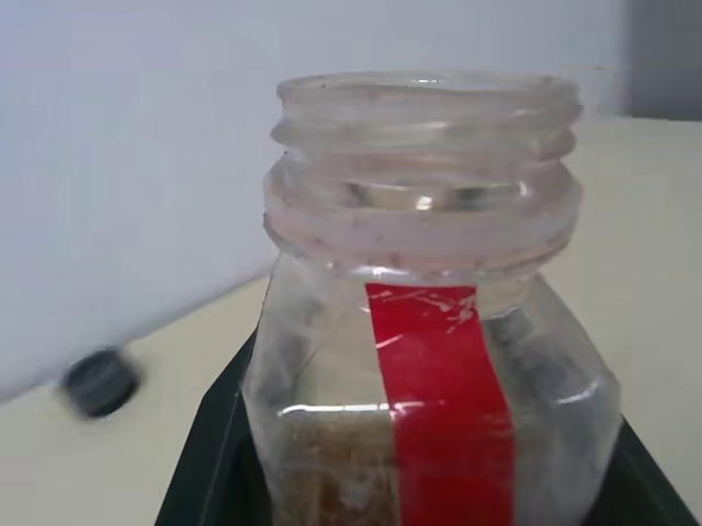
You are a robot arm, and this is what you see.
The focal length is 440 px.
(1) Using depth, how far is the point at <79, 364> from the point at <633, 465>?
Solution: Approx. 18.8 in
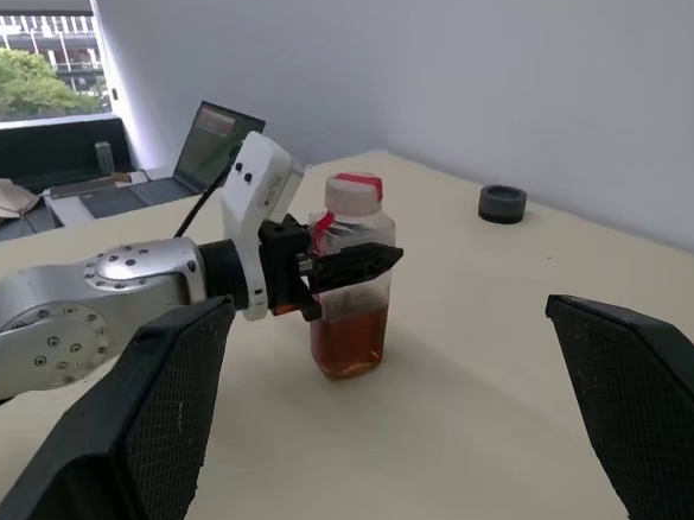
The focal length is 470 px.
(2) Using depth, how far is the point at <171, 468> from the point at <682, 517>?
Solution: Approx. 2.8 in
